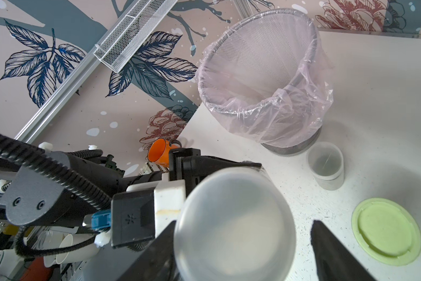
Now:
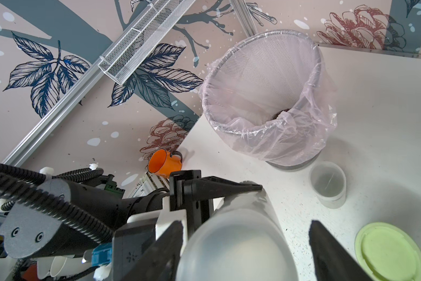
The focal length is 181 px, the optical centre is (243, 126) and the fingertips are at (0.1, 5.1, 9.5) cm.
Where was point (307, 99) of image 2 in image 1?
[302, 75]
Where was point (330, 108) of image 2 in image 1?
[326, 85]
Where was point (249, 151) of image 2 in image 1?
[245, 132]
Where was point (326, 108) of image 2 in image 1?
[323, 84]
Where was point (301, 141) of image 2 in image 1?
[298, 122]
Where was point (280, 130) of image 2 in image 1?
[275, 107]
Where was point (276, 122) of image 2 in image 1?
[272, 99]
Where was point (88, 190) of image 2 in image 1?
[88, 164]
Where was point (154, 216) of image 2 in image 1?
[153, 185]
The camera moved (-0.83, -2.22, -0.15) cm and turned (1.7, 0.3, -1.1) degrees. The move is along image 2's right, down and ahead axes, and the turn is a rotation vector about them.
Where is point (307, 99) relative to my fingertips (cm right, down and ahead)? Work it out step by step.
Same point in image 1: (302, 75)
Lens distortion: small, but non-square pixels can throw off triangulation
Depth ≈ 26.7 cm
Right of the camera ≈ 9.3 cm
Down from the camera ≈ -3.6 cm
Offset = (right, down, depth) − fingertips = (9.3, -3.6, 26.7) − (0.1, 5.1, 9.5) = (9.2, -8.7, 17.2) cm
Between the fingers? no
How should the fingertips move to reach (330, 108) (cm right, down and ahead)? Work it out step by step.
Same point in image 1: (326, 85)
Lens distortion: small, but non-square pixels can throw off triangulation
Depth ≈ 28.0 cm
Right of the camera ≈ 13.3 cm
Down from the camera ≈ -2.5 cm
Offset = (right, down, depth) − fingertips = (13.3, -2.5, 28.0) − (0.1, 5.1, 9.5) = (13.2, -7.6, 18.5) cm
Between the fingers? no
